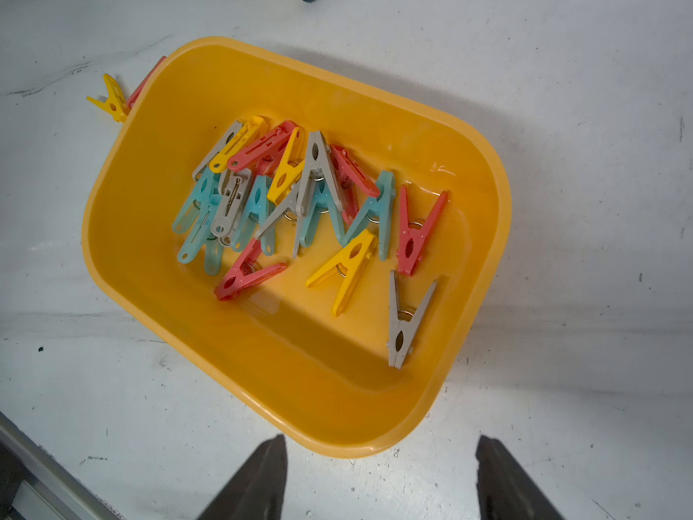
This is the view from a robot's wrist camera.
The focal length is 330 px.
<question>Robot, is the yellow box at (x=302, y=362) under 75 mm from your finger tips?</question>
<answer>no</answer>
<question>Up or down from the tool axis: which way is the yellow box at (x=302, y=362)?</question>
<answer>down</answer>
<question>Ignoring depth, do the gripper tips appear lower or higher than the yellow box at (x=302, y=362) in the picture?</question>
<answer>lower</answer>
